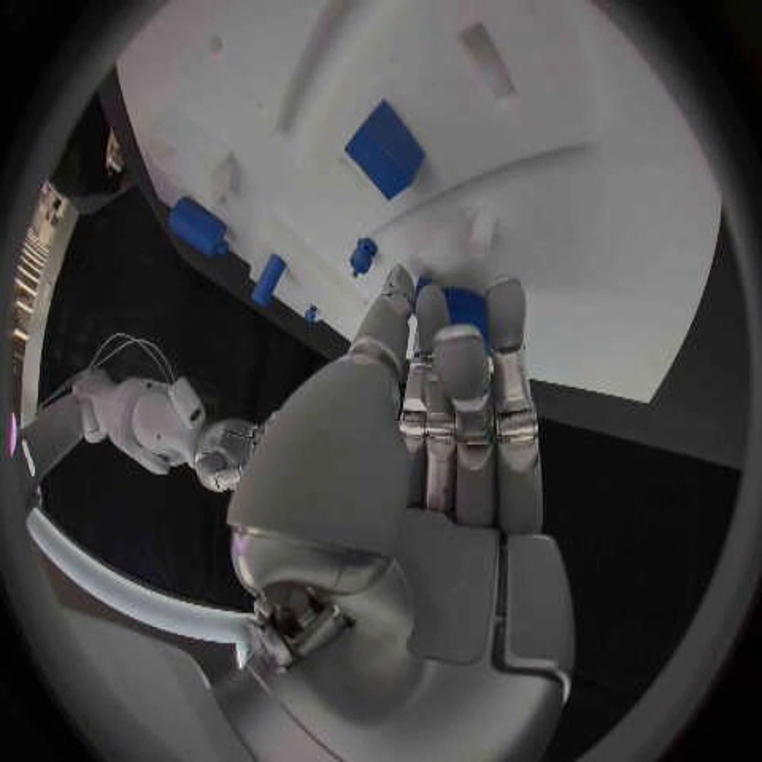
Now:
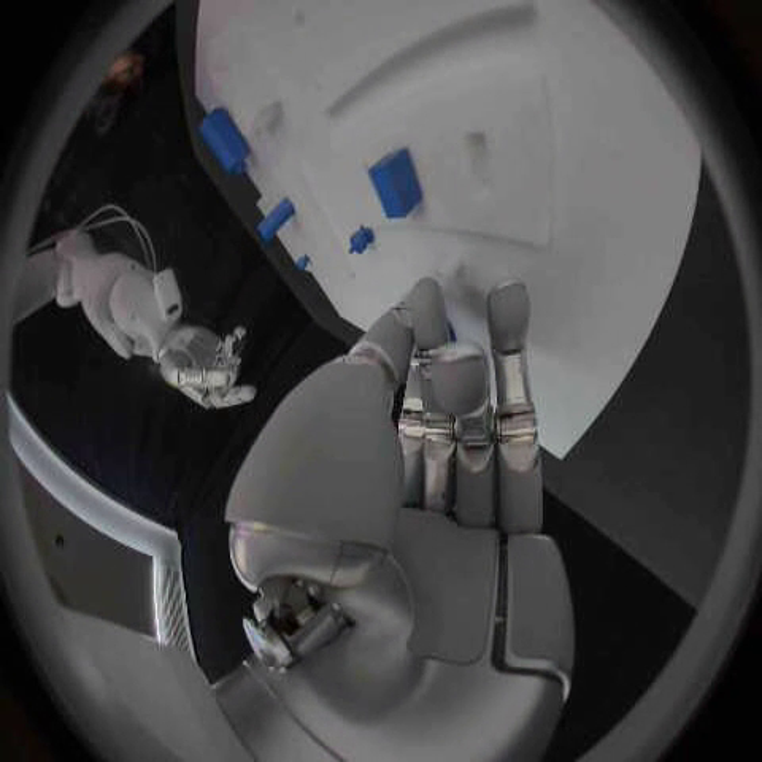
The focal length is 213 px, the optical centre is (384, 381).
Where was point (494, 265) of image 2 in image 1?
[533, 201]
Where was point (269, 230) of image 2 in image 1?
[264, 295]
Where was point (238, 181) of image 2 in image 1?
[226, 262]
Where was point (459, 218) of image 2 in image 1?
[477, 157]
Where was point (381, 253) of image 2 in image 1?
[390, 259]
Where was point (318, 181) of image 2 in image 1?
[297, 216]
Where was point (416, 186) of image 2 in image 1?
[412, 143]
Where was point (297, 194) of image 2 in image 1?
[281, 243]
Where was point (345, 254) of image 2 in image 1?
[350, 282]
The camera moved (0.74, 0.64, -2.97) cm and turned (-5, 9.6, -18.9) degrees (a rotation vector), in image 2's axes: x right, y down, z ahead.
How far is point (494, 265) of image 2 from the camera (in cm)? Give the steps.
In image 1: (533, 201)
Lens distortion: too large to triangulate
Depth by eye ≈ 9.6 cm
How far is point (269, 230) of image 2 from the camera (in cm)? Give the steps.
In image 1: (264, 295)
Lens distortion: too large to triangulate
Depth by eye ≈ 16.6 cm
